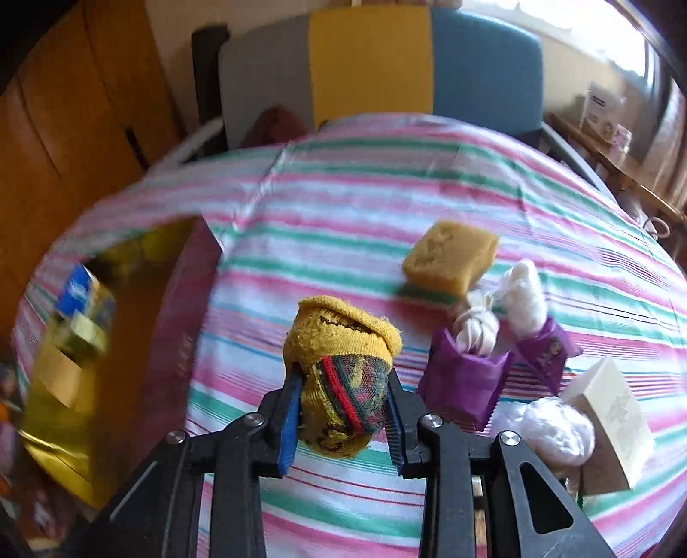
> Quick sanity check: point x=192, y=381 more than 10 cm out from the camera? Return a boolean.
True
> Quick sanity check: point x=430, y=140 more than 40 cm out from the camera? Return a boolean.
False
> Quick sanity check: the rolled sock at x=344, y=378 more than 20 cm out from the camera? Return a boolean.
False
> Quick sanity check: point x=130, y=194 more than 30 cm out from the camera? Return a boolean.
True
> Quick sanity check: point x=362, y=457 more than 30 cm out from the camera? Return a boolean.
False
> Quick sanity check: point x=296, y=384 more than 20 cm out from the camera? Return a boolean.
False
